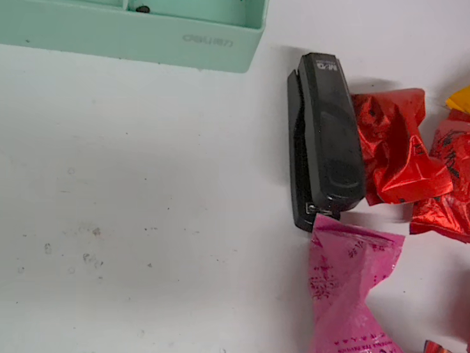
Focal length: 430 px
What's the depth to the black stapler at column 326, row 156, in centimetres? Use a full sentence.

Seen from the camera, the black stapler at column 326, row 156 lies at a depth of 24.5 centimetres.

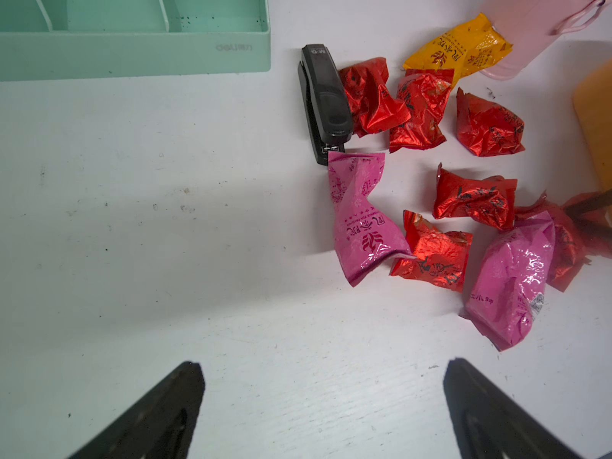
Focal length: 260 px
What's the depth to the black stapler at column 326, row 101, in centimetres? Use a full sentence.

Seen from the camera, the black stapler at column 326, row 101 lies at a depth of 22.5 centimetres.

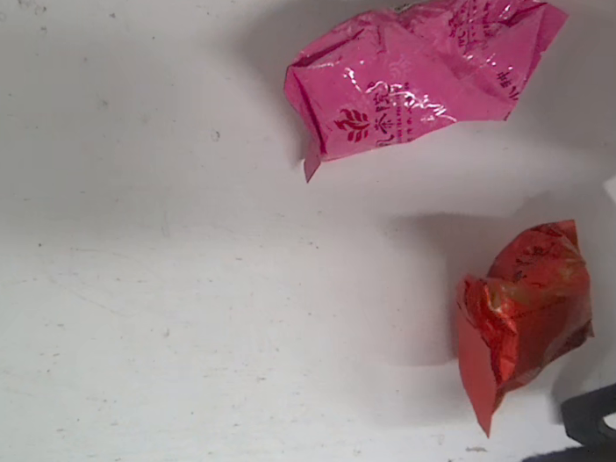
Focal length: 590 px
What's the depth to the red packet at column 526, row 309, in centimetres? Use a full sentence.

Seen from the camera, the red packet at column 526, row 309 lies at a depth of 22.6 centimetres.

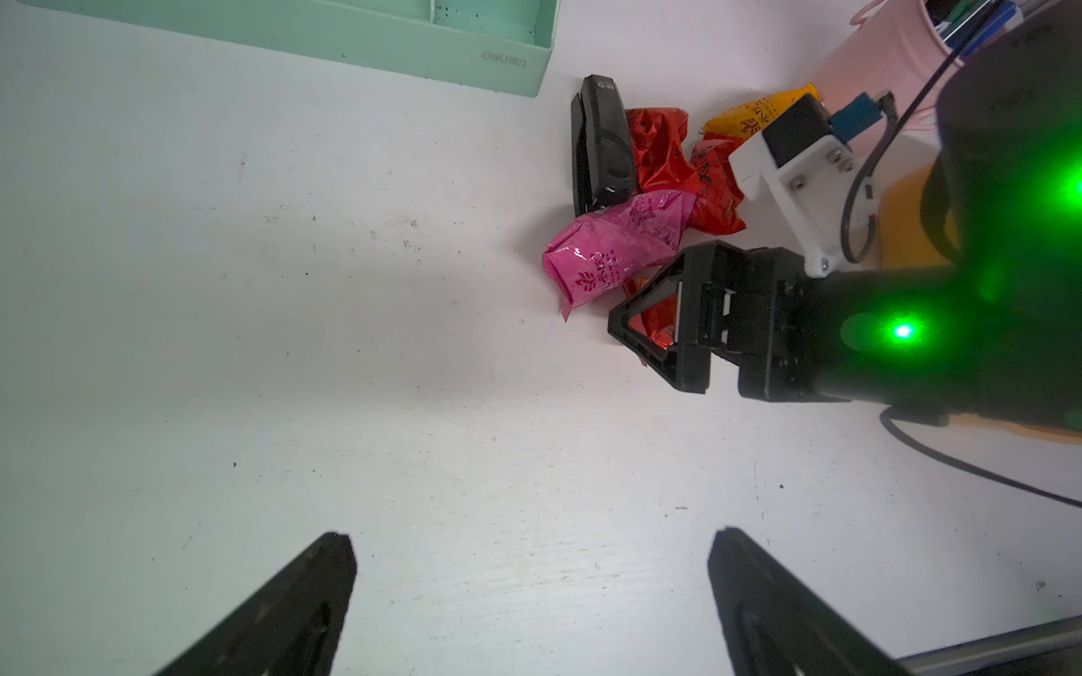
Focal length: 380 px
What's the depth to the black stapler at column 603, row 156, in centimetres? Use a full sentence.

Seen from the camera, the black stapler at column 603, row 156 lies at a depth of 26.2 centimetres.

